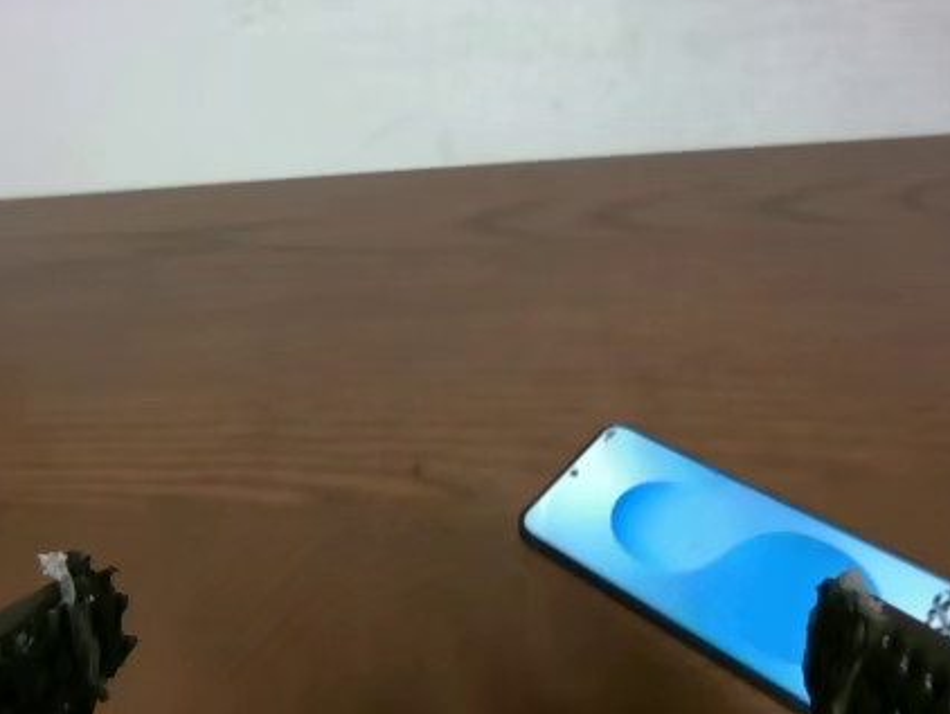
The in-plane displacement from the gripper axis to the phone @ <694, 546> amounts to 8.5cm to the right and 11.1cm down.
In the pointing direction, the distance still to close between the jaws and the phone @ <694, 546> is 15.0cm.
